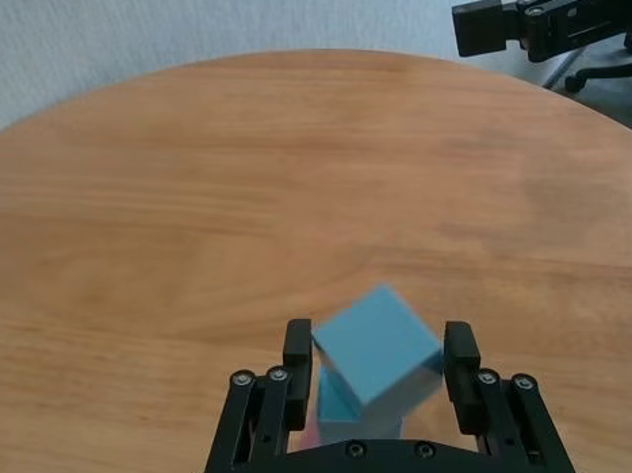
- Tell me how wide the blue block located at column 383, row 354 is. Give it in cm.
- around 3.5 cm
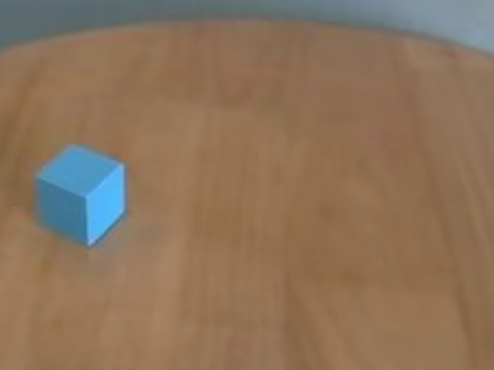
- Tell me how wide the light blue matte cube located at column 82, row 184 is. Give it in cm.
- around 4.5 cm
